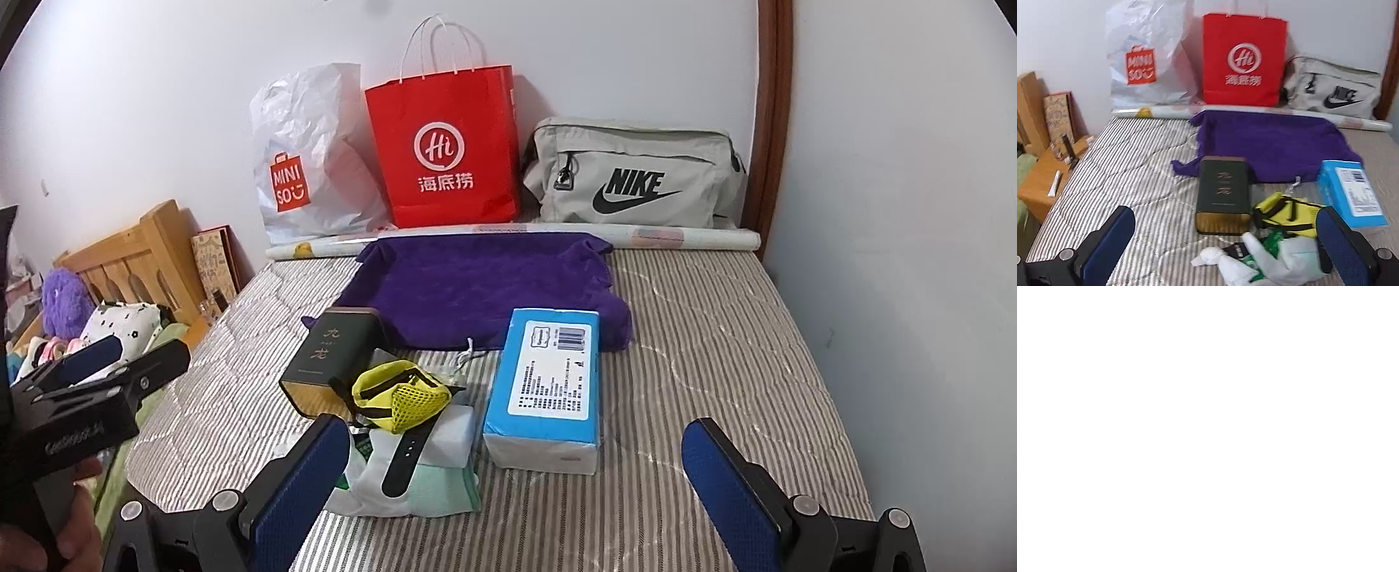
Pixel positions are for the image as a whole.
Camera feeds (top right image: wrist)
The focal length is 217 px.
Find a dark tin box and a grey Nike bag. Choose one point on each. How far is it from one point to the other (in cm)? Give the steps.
Dark tin box: pixel (1223, 194), depth ≈ 30.9 cm
Grey Nike bag: pixel (1332, 92), depth ≈ 57.9 cm
Offset in the image plane ≈ 39.6 cm
Depth offset = 57.9 - 30.9 = 27.0 cm
Total distance = √(offset in the image plane² + depth offset²) = √(39.6² + 27.0²) = 47.9 cm
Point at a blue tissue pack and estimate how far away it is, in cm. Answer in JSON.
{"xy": [1353, 193], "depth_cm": 31.7}
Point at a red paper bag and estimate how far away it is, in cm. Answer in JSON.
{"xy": [1244, 60], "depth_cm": 56.0}
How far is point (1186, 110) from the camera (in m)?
0.56
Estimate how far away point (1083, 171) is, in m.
0.41
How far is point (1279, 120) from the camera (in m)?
0.56
